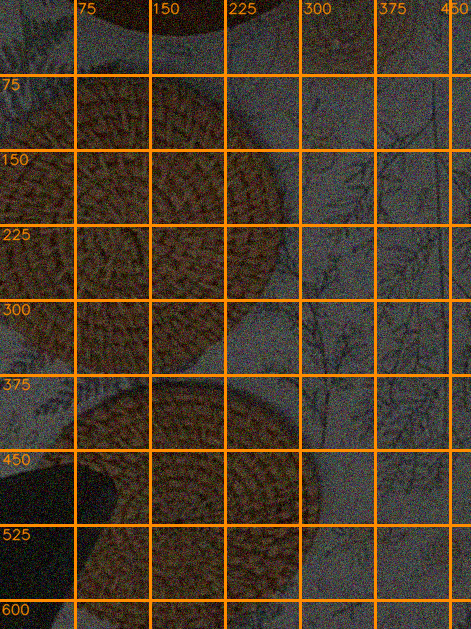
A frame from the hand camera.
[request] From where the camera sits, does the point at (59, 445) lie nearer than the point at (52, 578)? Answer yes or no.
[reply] no
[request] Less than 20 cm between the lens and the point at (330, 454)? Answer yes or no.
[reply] no
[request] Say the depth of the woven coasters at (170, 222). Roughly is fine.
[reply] 28 cm
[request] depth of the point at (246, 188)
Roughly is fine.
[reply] 28 cm
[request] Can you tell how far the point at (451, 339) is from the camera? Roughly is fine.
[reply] 32 cm
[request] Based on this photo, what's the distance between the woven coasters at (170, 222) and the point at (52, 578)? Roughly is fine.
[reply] 18 cm
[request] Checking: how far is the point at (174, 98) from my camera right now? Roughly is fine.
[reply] 26 cm
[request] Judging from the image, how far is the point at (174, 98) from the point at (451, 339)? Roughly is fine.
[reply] 13 cm
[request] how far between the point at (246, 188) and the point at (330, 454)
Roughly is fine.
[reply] 11 cm
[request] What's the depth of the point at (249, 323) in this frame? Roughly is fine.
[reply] 30 cm
